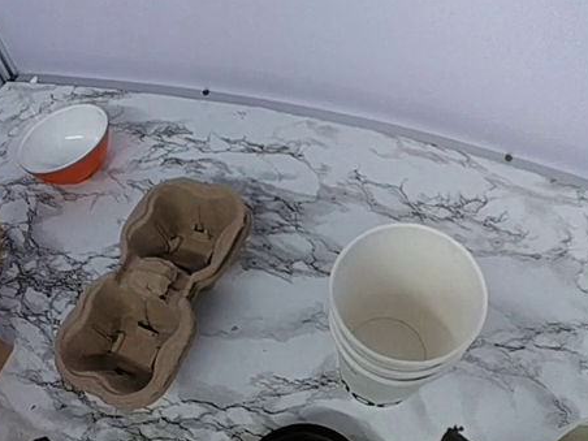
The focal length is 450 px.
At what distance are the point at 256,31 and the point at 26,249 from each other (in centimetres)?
37.5

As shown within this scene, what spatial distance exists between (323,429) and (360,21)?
40.6 cm

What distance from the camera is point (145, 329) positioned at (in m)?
0.357

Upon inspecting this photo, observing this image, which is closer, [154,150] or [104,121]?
[104,121]

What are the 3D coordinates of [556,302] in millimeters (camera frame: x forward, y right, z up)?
(376, 253, -74)

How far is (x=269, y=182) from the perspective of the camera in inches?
18.88

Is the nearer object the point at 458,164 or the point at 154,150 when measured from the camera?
the point at 458,164

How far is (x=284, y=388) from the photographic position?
343 mm

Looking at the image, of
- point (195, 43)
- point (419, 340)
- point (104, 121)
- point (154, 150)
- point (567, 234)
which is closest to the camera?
point (419, 340)

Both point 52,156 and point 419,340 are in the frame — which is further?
point 52,156

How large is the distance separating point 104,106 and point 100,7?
14.8 centimetres

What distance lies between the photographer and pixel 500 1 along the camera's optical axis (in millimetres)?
383

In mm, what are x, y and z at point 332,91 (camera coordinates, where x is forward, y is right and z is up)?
(552, 50, 162)

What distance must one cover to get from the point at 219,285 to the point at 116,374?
0.124m

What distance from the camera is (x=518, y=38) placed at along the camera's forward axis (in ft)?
1.325

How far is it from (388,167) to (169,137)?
265mm

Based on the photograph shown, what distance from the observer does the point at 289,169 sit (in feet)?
1.607

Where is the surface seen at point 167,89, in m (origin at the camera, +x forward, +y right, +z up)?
(0.616, -0.181, 0.193)

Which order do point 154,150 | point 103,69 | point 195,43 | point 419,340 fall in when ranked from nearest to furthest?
1. point 419,340
2. point 154,150
3. point 195,43
4. point 103,69

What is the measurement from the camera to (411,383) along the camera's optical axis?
238 millimetres

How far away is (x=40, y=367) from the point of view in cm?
35.4

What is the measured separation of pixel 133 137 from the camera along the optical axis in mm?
541

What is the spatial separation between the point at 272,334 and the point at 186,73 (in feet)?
1.341
